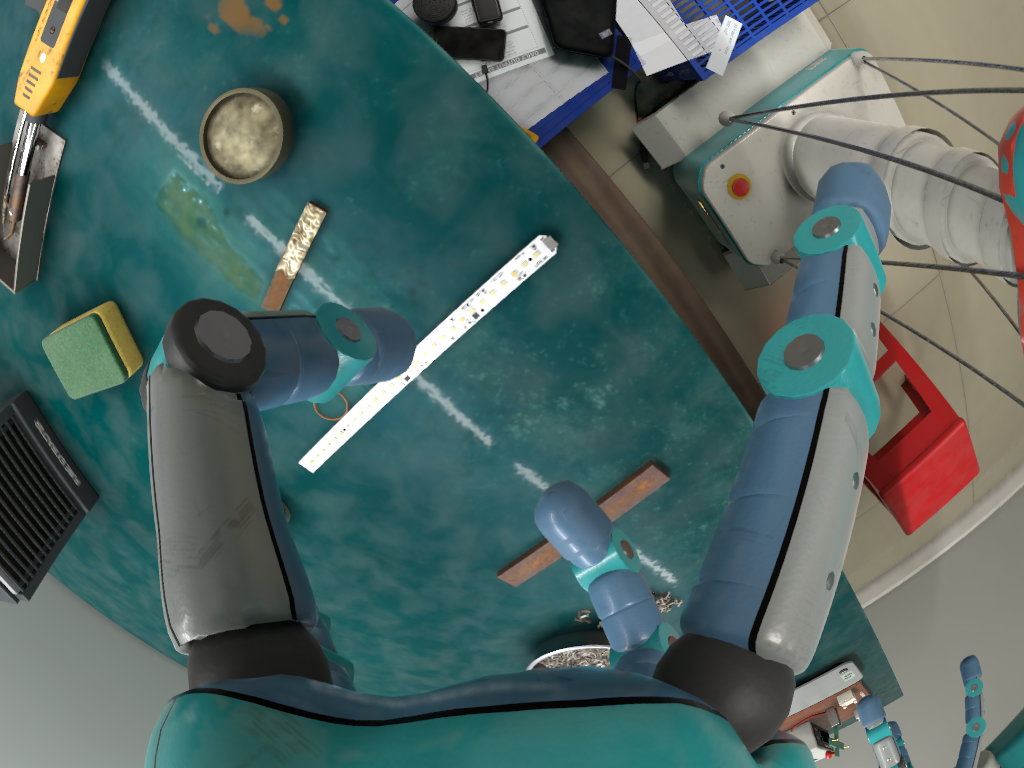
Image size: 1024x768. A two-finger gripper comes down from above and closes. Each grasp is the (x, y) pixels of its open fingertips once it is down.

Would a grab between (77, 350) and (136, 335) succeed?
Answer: No

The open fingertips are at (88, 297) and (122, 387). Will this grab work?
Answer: Yes

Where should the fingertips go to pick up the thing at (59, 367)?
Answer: [[75, 304], [118, 387]]

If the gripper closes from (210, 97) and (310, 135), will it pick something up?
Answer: Yes

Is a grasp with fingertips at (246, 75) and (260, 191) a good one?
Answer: Yes

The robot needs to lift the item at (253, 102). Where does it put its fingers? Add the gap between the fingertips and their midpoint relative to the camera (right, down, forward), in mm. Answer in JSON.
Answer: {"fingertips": [[245, 73], [259, 194]], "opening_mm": 83, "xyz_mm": [-167, -160, 262]}

